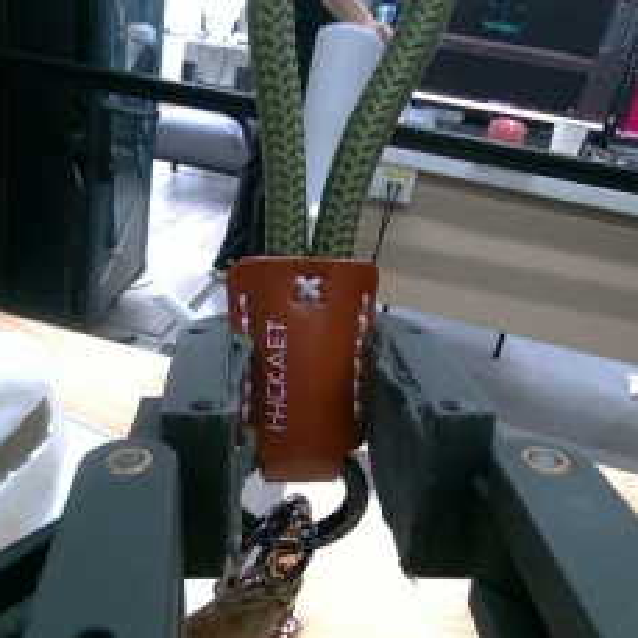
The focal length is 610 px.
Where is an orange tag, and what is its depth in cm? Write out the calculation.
Position in the image: (299, 299)
Endpoints: (302, 257), (302, 480)
Apparent span = 480 - 257 = 223 px
True span: about 3.5 cm
Depth = focal length * true span / apparent span = 610 * 3.5 / 223 = 9.6 cm
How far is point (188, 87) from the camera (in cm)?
104.4
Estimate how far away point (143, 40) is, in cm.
168.4
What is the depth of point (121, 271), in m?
1.907
